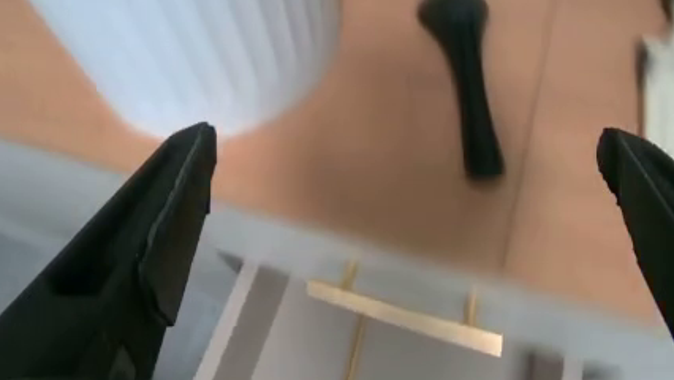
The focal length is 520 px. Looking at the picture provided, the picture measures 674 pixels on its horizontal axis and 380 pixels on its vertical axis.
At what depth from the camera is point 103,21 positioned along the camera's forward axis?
237 mm

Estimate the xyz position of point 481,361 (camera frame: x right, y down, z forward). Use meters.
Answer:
(0.178, 0.210, 0.636)

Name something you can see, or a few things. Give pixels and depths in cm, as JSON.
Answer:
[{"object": "spoon", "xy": [462, 84], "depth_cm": 31.3}]

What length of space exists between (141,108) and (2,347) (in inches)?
9.89

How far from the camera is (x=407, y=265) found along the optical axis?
0.300 meters

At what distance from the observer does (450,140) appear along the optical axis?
0.313 meters

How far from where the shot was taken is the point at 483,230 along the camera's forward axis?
0.948ft

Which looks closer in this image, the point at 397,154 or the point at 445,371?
the point at 397,154

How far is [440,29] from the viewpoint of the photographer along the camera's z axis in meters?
0.334

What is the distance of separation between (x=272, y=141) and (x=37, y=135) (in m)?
0.150

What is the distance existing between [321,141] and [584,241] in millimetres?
163

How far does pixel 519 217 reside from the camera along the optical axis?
0.290 meters

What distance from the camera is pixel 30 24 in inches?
14.93

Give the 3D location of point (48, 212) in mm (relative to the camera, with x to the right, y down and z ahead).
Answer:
(-357, 27, 668)

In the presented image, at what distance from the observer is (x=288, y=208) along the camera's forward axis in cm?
30.2

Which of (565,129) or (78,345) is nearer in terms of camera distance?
(78,345)

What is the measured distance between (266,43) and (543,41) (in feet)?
0.655
